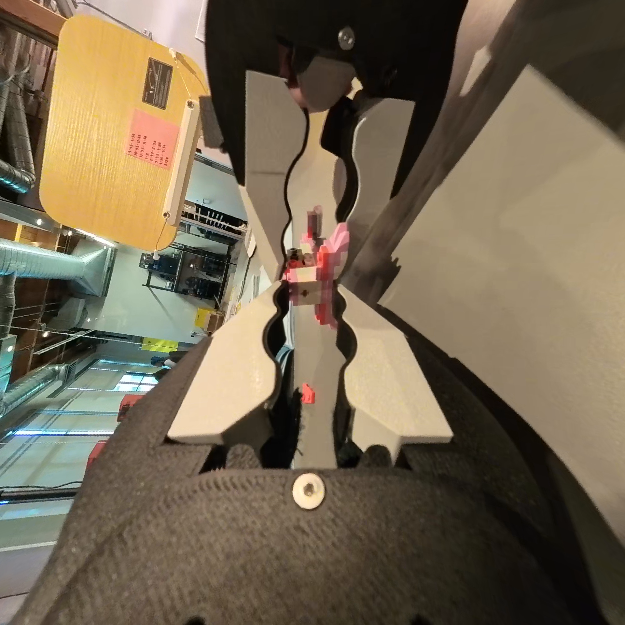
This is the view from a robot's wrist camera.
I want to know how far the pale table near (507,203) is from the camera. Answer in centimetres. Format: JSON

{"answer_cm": 10.3}

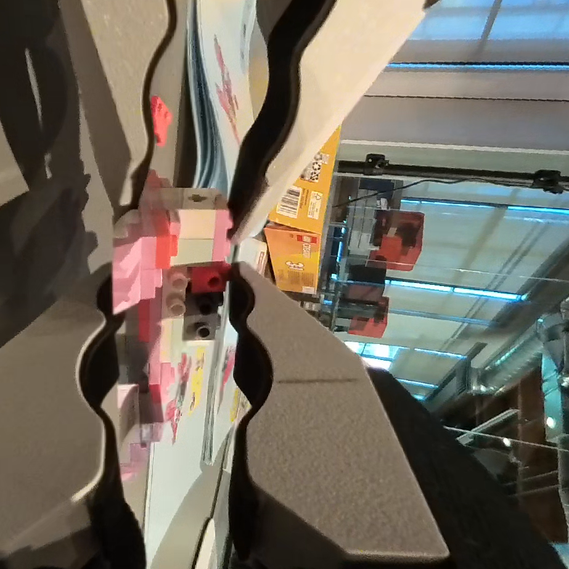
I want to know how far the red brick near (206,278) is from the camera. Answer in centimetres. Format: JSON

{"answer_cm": 13.0}

